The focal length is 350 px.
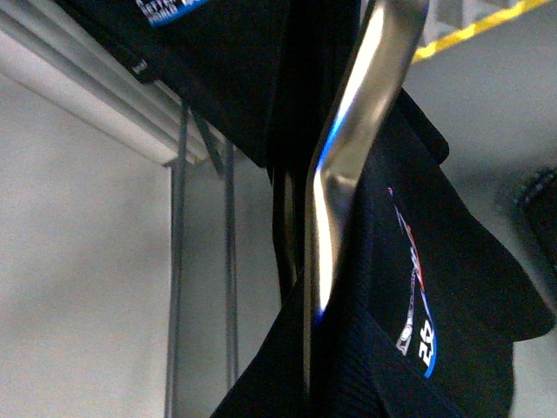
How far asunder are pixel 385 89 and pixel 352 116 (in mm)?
11

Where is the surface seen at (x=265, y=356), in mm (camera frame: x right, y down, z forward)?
(-2, 27, 66)

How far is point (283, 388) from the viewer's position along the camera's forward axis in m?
0.059

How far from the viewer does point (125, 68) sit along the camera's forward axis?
0.721 m

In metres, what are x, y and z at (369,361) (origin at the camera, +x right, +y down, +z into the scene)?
(0.017, 0.028, 0.065)

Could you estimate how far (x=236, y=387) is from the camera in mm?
59

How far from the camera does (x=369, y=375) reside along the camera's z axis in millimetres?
63

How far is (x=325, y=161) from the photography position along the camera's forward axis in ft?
0.262

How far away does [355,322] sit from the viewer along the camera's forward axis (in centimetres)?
7.5

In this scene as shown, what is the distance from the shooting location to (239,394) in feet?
0.188

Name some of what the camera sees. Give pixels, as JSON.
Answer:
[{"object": "coat hanger", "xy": [348, 148]}]

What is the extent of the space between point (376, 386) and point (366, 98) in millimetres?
61

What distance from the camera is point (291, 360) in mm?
65

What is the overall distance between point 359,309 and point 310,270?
14 mm
